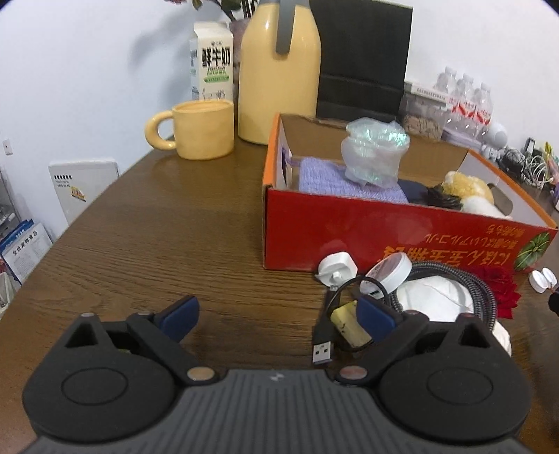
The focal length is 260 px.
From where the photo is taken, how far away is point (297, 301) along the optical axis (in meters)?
0.180

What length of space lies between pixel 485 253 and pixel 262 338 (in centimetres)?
20.6

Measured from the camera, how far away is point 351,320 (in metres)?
0.151

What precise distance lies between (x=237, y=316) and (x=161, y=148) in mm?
325

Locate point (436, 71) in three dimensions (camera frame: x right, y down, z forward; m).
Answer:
(0.417, -0.428, 0.493)

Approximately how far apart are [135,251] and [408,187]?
0.292 metres

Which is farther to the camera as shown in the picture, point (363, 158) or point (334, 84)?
point (334, 84)

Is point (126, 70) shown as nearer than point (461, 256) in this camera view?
No

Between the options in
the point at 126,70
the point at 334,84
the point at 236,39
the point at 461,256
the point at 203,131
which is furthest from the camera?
the point at 126,70

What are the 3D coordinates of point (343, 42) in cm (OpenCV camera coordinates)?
(13.5, -39.3, 41.8)

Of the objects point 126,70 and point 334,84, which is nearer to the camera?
point 334,84

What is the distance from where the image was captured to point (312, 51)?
1.117 feet

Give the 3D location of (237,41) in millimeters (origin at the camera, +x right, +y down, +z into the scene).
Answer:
(-81, -383, 414)

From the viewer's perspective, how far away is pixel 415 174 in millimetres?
378

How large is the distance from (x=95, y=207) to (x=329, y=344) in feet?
0.970

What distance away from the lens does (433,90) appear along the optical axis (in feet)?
1.342

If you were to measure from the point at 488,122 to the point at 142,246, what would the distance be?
32.35 inches

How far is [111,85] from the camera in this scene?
586 millimetres

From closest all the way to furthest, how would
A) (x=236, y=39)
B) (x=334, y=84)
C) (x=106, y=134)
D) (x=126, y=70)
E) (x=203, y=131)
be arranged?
(x=203, y=131) → (x=236, y=39) → (x=334, y=84) → (x=126, y=70) → (x=106, y=134)

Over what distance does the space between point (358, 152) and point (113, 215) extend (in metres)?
0.259

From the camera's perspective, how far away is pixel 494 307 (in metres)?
0.128

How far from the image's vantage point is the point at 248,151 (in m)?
0.400

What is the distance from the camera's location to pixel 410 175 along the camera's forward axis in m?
0.378
